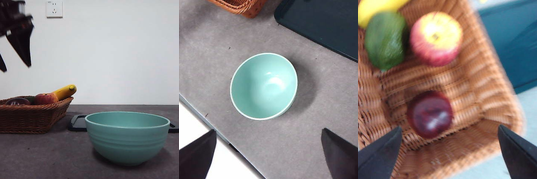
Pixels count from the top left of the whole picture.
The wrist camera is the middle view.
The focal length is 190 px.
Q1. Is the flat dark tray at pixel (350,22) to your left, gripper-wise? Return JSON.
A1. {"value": false}

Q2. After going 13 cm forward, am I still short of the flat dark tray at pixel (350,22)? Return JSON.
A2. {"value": true}

